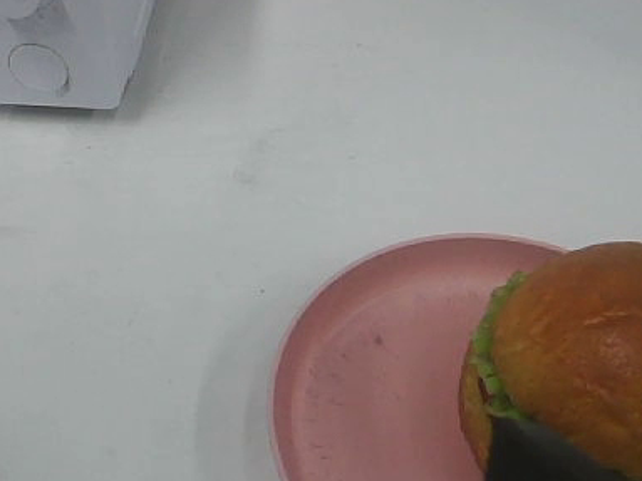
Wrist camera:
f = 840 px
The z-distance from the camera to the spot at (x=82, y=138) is 52.5 cm.
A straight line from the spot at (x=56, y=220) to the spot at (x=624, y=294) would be 30.7 cm long.
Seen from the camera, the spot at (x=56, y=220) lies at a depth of 47.7 cm.
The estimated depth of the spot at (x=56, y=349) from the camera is 41.8 cm.
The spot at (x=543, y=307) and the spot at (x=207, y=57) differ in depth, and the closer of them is the spot at (x=543, y=307).
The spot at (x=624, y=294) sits 32.9 cm from the camera.
